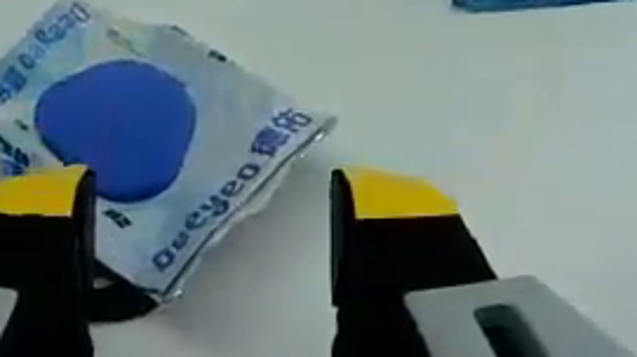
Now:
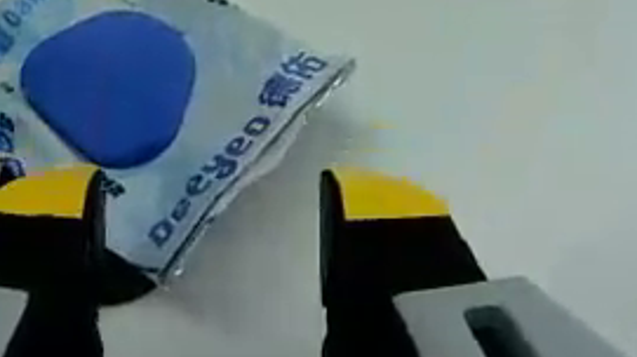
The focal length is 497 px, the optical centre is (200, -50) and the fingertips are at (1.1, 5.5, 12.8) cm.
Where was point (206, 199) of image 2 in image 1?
[203, 233]
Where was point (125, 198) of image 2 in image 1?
[131, 229]
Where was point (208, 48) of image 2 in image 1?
[207, 99]
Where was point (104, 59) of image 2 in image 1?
[112, 104]
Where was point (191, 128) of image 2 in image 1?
[190, 170]
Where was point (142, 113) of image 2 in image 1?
[146, 155]
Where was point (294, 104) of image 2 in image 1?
[281, 154]
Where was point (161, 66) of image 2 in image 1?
[164, 114]
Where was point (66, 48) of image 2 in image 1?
[77, 91]
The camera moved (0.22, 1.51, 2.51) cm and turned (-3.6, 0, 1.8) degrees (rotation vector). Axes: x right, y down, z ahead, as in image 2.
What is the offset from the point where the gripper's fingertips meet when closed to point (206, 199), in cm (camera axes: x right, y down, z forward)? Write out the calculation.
Match in image 1: (203, 233)
Lens distortion: too large to triangulate
Depth by eye ≈ 13.9 cm
Right of the camera ≈ 0.2 cm
Down from the camera ≈ 7.7 cm
From the fingertips = (right, down, depth) − fingertips = (0.2, 7.7, 13.9) − (1.1, 5.5, 12.8) = (-0.9, 2.2, 1.1) cm
Between the fingers? no
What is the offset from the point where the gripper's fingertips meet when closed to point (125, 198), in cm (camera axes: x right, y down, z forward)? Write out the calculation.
Match in image 1: (131, 229)
Lens distortion: large, but it has little effect on this depth
Without the rotation = (131, 229) rotated by (3.6, 0, -1.8) degrees = (141, 191)
Parallax in x = 141 − 125 = 16 px
Pixels from centre = 141 − 200 = -59 px
Depth = (focal length × move right − pixels from centre × move ahead) / parallax = (497 × 0.22 − (-59) × 2.51) / 16 = (109.34 − (-148.09)) / 16 = 257.43 / 16 = 16.1 cm
Right of the camera ≈ -2.7 cm
Down from the camera ≈ 8.9 cm
From the fingertips = (right, down, depth) − fingertips = (-2.7, 8.9, 16.1) − (1.1, 5.5, 12.8) = (-3.8, 3.4, 3.3) cm
Between the fingers? no
